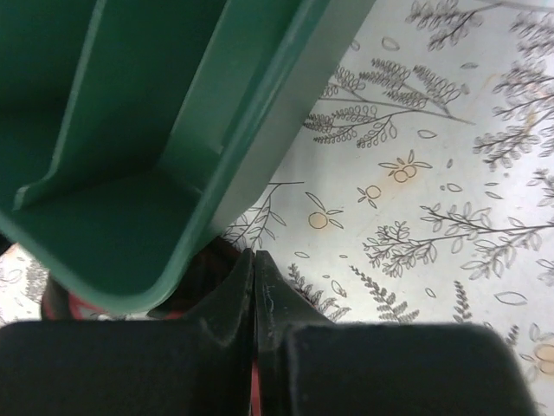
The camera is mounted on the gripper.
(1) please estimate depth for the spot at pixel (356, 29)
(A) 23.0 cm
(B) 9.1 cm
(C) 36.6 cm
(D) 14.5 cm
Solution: D
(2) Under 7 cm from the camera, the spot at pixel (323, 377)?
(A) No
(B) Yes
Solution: B
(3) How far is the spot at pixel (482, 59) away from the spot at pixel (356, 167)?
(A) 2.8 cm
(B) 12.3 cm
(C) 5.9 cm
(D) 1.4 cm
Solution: C
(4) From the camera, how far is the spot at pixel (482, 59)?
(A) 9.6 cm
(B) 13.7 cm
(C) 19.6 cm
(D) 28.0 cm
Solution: B
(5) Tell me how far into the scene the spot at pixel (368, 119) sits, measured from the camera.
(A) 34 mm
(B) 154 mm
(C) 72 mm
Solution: B
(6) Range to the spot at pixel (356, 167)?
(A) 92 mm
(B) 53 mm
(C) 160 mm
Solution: C
